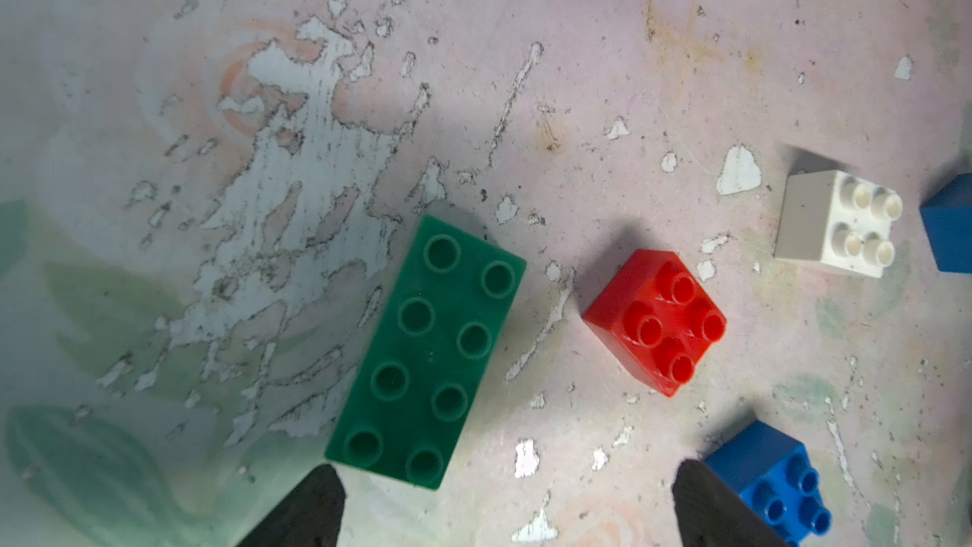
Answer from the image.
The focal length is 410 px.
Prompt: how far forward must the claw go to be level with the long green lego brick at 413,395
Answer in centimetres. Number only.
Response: 1.5

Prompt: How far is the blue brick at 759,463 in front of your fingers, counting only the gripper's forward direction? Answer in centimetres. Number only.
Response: 3.3

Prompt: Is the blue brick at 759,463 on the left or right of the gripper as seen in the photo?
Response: right

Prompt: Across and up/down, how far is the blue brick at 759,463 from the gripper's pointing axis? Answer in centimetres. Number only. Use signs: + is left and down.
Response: [-9.0, 4.5]

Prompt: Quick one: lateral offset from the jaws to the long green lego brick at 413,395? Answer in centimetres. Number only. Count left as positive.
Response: 2.5

